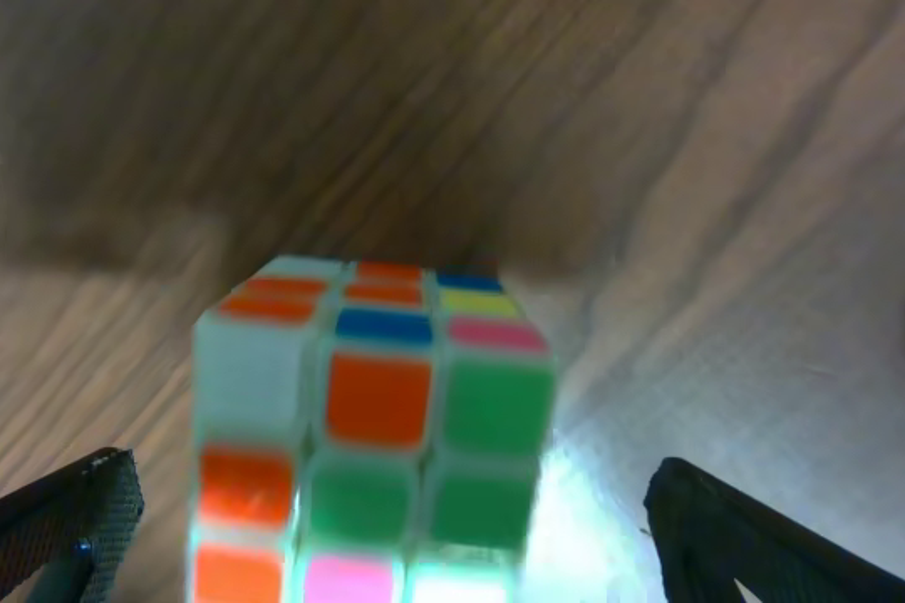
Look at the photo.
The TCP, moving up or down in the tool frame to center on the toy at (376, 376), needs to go twenty-eight millimetres up.
